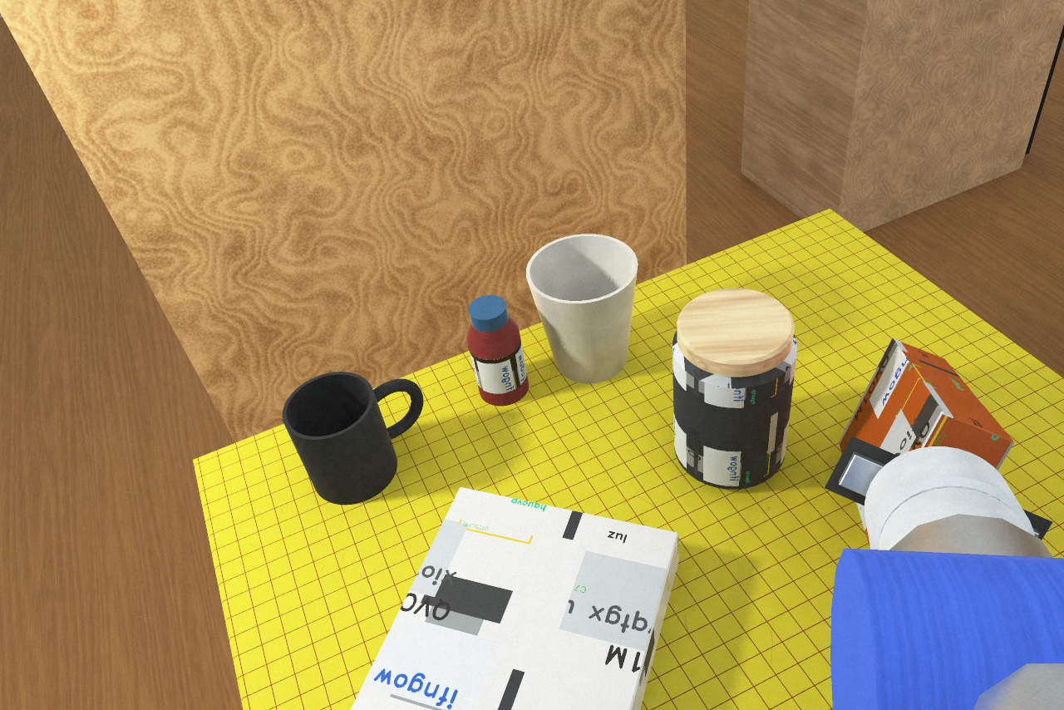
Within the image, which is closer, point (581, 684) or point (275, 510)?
point (581, 684)

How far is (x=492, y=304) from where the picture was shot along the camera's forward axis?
68.4 centimetres

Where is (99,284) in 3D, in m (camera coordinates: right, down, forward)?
(-1.026, -0.167, 2.061)

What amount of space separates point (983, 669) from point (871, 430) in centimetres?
32.1

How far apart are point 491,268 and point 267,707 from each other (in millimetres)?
661

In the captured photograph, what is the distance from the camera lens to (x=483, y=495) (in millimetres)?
621

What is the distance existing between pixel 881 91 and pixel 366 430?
1.360 m

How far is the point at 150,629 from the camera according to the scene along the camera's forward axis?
1.352 meters

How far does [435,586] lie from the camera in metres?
0.571

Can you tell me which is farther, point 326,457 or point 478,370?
point 478,370

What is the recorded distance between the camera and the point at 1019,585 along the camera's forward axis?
277 millimetres

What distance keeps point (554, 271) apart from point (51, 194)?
2191 millimetres

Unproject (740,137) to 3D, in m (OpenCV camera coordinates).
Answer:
(0.523, -0.546, 2.181)

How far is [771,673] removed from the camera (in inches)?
21.08

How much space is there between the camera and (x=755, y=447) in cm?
60.1

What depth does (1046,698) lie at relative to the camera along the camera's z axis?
0.243 m

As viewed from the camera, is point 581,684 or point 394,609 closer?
point 581,684
